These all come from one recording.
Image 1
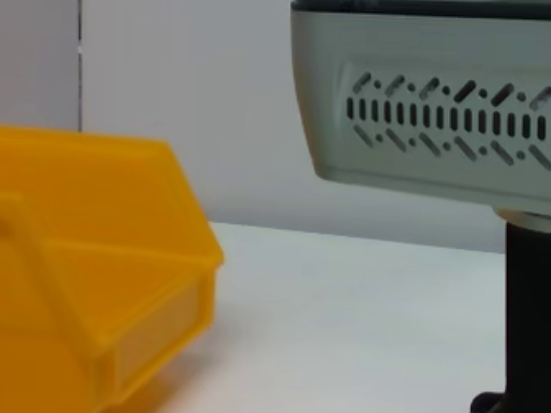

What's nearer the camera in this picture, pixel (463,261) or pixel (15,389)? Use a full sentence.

Comparing pixel (463,261) with pixel (15,389), the nearer to the camera is pixel (15,389).

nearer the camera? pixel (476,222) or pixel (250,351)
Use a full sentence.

The nearer to the camera, of pixel (476,222) and pixel (250,351), is pixel (250,351).

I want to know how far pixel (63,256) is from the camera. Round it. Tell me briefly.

Looking through the camera, pixel (63,256) is about 56 centimeters away.

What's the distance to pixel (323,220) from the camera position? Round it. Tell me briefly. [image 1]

Looking through the camera, pixel (323,220) is about 85 centimeters away.

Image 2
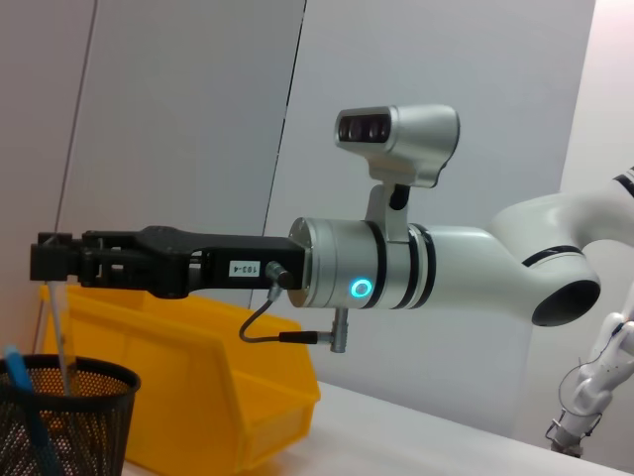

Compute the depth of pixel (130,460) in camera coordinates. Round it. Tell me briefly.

Measured from the camera, pixel (130,460) is 48 centimeters away.

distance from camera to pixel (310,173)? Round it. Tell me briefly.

The distance from the camera to pixel (310,173) is 89 centimeters.

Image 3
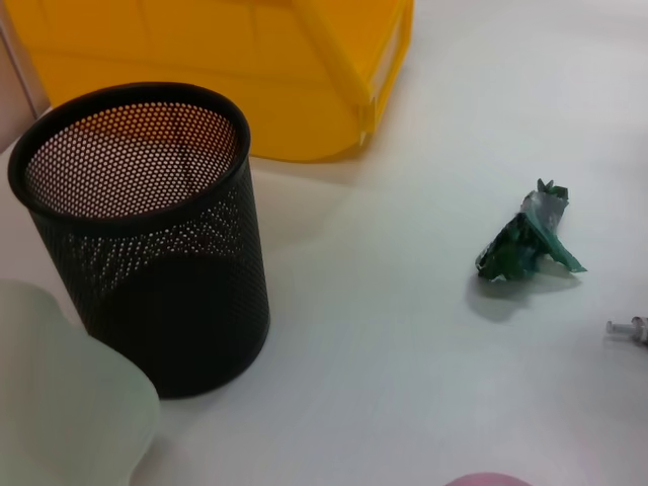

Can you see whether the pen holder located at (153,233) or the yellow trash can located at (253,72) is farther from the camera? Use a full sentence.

Of the pen holder located at (153,233) and the yellow trash can located at (253,72), the more distant from the viewpoint is the yellow trash can.

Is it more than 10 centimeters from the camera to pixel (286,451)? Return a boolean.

True

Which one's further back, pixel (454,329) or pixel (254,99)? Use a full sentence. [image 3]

As for pixel (454,329) and pixel (254,99), the farther away is pixel (254,99).

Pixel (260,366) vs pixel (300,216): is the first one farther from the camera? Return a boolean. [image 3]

False

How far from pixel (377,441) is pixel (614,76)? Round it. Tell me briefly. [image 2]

The Euclidean distance from pixel (614,76) to pixel (377,441) measures 209 centimeters.

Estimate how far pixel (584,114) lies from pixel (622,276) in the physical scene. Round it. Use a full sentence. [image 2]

Measured point to point, pixel (622,276) and pixel (584,114) are 62 centimeters apart.

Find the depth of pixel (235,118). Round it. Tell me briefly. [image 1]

The camera sees pixel (235,118) at a depth of 85 centimeters.

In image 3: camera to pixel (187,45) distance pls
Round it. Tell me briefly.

The image puts pixel (187,45) at a depth of 32 centimeters.

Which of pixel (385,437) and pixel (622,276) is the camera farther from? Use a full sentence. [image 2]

Of pixel (385,437) and pixel (622,276), the more distant from the viewpoint is pixel (622,276).

